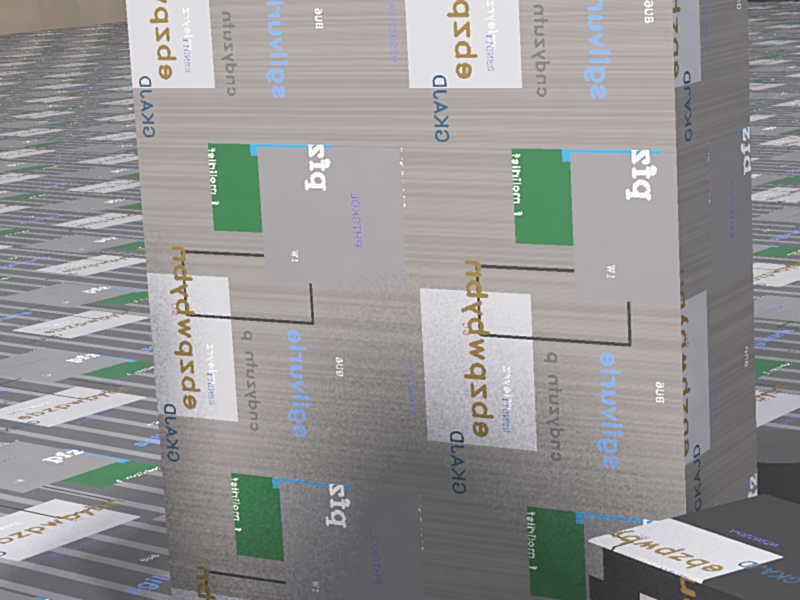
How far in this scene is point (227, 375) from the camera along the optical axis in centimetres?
68.0

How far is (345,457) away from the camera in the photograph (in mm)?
662

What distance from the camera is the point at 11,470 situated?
977mm

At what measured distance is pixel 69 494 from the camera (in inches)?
36.68

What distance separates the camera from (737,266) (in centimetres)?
63.0

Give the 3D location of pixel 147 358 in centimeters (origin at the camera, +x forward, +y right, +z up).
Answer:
(120.6, -14.7, -3.4)

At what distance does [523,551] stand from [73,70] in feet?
9.597

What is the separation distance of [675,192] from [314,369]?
0.457ft

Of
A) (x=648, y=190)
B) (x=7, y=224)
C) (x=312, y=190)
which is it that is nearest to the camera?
(x=648, y=190)

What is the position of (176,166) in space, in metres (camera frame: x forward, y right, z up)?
(0.674, -0.073, 0.043)

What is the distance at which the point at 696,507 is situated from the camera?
2.007 ft

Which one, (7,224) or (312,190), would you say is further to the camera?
(7,224)

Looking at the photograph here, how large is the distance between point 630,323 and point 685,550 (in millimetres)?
76

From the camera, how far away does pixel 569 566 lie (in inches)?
24.74

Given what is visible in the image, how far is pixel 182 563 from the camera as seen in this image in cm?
70.5

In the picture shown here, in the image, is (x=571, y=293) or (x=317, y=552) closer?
(x=571, y=293)

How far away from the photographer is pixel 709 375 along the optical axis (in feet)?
2.018

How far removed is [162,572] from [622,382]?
274 mm

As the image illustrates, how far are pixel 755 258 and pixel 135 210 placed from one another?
61.2 cm

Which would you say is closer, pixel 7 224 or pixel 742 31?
pixel 742 31

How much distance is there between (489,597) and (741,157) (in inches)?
6.14

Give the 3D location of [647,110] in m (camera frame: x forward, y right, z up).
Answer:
(0.587, 0.070, 0.054)

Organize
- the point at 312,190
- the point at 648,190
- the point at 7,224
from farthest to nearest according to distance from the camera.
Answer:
the point at 7,224 → the point at 312,190 → the point at 648,190
